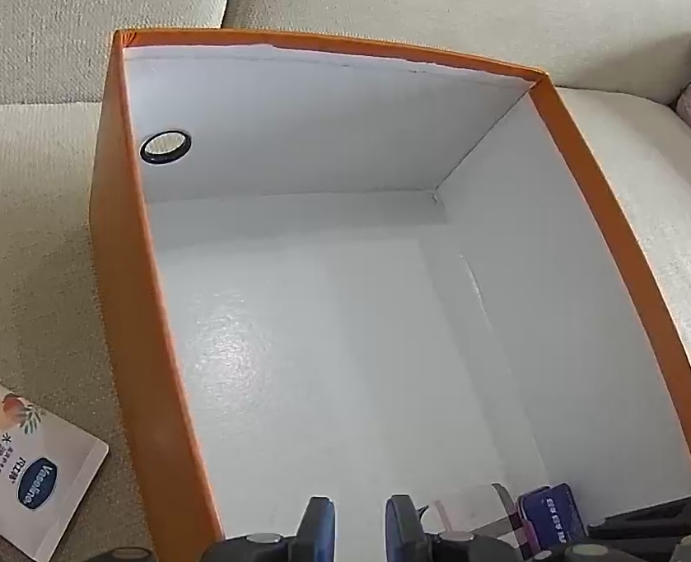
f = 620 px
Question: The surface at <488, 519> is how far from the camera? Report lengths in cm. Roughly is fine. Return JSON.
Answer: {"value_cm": 27}

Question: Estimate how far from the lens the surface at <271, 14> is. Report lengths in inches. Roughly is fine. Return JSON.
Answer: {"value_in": 17}

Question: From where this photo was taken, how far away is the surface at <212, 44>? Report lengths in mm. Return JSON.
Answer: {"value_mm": 214}

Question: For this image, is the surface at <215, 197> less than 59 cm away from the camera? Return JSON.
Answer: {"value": true}

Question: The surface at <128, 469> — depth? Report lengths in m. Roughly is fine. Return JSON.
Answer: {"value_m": 0.23}

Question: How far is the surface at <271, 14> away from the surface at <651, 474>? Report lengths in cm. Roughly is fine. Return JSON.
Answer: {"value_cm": 39}

